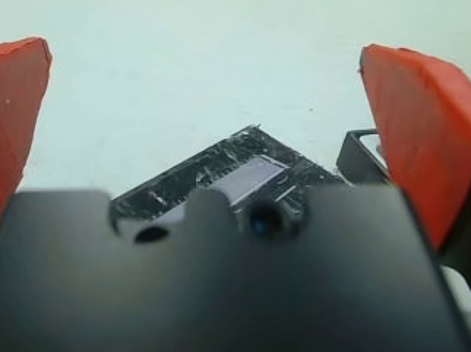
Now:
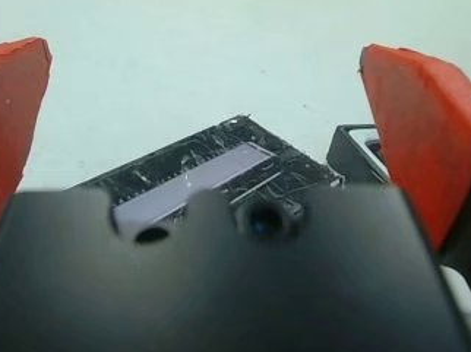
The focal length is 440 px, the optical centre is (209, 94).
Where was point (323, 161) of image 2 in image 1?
[336, 170]
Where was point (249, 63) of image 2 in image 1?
[251, 67]
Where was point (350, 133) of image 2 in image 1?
[361, 139]
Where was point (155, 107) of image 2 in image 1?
[161, 117]
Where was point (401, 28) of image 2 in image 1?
[399, 23]
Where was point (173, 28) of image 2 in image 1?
[173, 33]
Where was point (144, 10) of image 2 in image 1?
[142, 15]
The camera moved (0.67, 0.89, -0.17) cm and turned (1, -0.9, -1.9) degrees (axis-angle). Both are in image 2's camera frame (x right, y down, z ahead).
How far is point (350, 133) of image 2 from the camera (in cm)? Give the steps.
In image 1: (361, 139)
Lens distortion: small
Without the rotation = (361, 139) rotated by (-1, 0.9, 1.9) degrees = (367, 152)
Parallax in y = 152 − 133 = 19 px
Pixels from centre = 152 − 94 = 58 px
Depth = (focal length × move down − pixels from centre × move ahead) / parallax = (440 × 0.89 − 58 × (-0.17)) / 19 = (391.6 − (-9.86)) / 19 = 401.46 / 19 = 21.1 cm
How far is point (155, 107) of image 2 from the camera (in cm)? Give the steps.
In image 1: (161, 117)
Lens distortion: small
Without the rotation = (161, 117) rotated by (-1, 0.9, 1.9) degrees = (167, 123)
Parallax in y = 123 − 107 = 16 px
Pixels from centre = 123 − 94 = 29 px
Depth = (focal length × move down − pixels from centre × move ahead) / parallax = (440 × 0.89 − 29 × (-0.17)) / 16 = (391.6 − (-4.93)) / 16 = 396.53 / 16 = 24.8 cm
